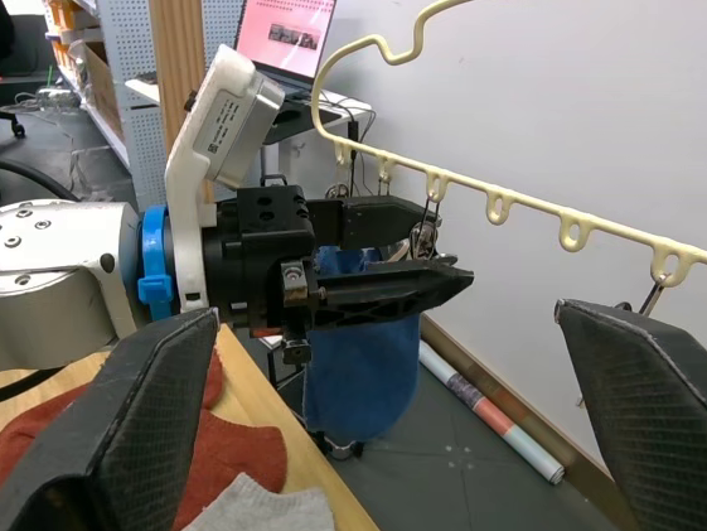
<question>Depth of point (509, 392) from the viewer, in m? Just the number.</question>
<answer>1.196</answer>
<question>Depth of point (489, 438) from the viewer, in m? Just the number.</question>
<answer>1.195</answer>
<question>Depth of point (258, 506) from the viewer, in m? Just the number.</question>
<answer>0.333</answer>
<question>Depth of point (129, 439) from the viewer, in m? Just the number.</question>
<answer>0.064</answer>
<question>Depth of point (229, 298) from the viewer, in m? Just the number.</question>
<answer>0.197</answer>
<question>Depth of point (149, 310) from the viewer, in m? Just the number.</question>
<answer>0.205</answer>
